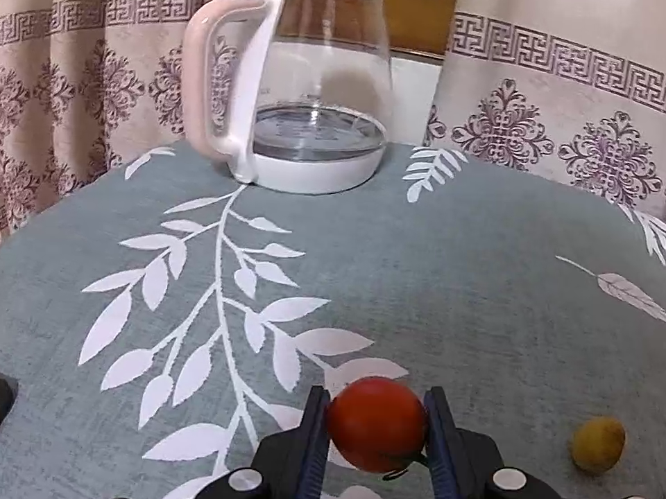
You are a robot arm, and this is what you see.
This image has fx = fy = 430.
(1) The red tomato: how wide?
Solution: 2.6 cm.
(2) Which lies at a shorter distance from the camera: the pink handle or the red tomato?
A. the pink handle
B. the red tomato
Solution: B.
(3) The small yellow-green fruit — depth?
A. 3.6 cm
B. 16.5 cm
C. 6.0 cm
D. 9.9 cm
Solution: B.
